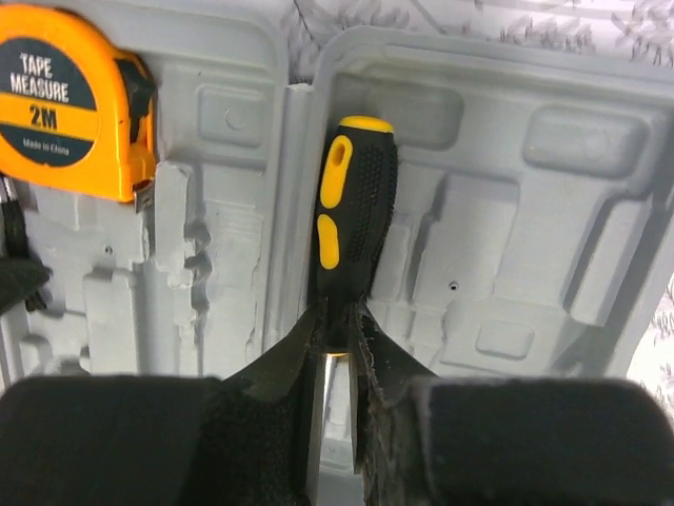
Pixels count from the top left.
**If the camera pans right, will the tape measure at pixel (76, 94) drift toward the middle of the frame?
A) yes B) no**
B

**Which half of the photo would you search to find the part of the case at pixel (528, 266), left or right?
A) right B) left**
A

